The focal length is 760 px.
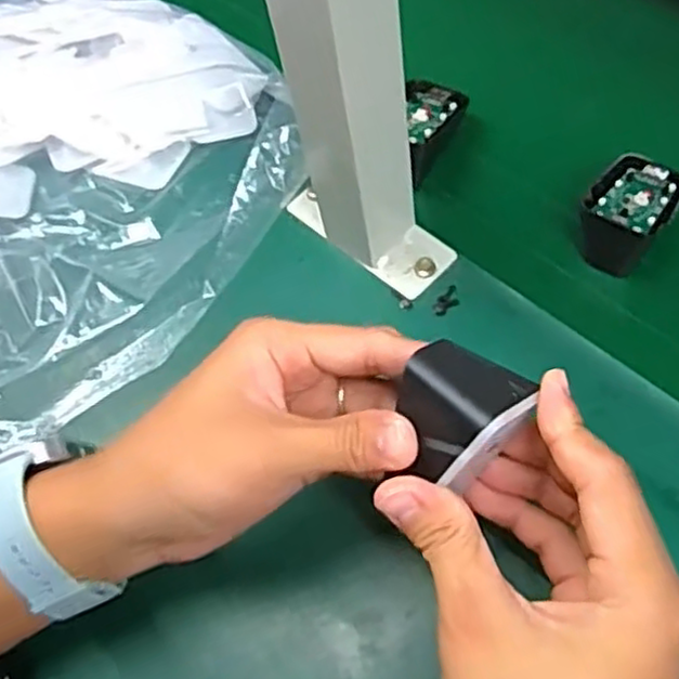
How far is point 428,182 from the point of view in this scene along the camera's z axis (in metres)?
0.460

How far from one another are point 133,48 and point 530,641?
420mm

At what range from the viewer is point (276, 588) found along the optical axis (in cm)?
35.0

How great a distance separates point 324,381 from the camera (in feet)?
1.035

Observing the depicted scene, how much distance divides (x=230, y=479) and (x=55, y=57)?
13.94 inches

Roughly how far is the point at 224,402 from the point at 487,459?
4.08 inches

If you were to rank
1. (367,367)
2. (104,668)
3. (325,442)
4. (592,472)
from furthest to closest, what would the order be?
(104,668) → (367,367) → (325,442) → (592,472)

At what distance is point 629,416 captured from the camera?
36.3cm

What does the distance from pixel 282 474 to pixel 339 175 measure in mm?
230

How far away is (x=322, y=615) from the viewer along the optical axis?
341mm

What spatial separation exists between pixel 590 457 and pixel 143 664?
8.89 inches

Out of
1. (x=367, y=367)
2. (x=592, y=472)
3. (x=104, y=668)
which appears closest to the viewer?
(x=592, y=472)

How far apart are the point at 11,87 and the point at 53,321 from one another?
0.544ft

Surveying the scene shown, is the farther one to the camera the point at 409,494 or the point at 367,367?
the point at 367,367

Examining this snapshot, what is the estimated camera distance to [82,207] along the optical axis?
18.30 inches

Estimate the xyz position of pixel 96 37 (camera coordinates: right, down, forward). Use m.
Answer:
(-0.149, -0.189, 0.504)

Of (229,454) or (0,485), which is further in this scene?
(0,485)

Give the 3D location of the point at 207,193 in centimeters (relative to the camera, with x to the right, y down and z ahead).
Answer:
(-7.6, -8.5, 46.3)

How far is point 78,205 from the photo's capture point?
18.25 inches

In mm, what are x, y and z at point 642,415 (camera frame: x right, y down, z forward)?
(150, 38, 362)

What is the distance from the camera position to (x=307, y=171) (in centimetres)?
44.9

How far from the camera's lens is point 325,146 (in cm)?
44.2

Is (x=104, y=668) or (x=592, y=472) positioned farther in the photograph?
(x=104, y=668)
